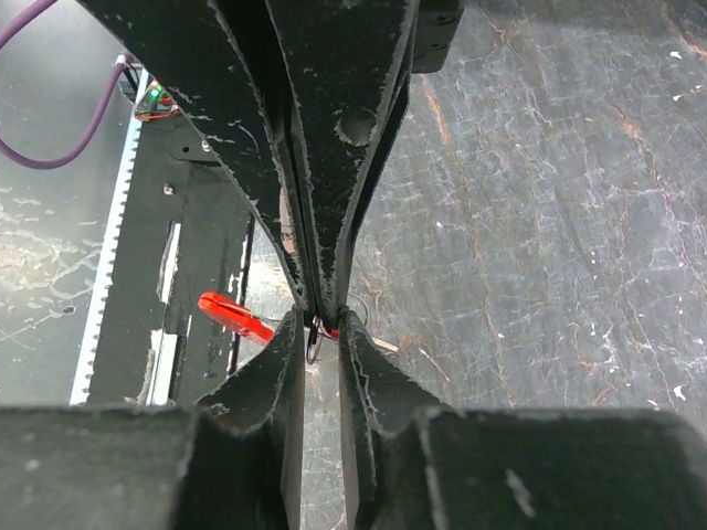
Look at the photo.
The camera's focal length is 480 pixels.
[request] Quick one: depth of the surface at 410,213? A rough figure will do.
[reply] 42 cm
[request] Would the surface at 117,165 be more than 61 cm from the camera in this shot?
[reply] nope
[request] Can you tell how far the surface at 276,261 is from the camera? A rough figure will do.
[reply] 41 cm
[request] how far is the surface at 410,213 from the surface at 631,152 in real life
A rough figure will do.
[reply] 21 cm
[request] What's the camera depth reading for the surface at 631,152? A rough figure will do.
[reply] 44 cm
[request] What's the distance from my viewpoint to the surface at 681,315? A rough figure will do.
[reply] 40 cm
[request] What is the depth value of the surface at 2,199? A rough figure will do.
[reply] 42 cm
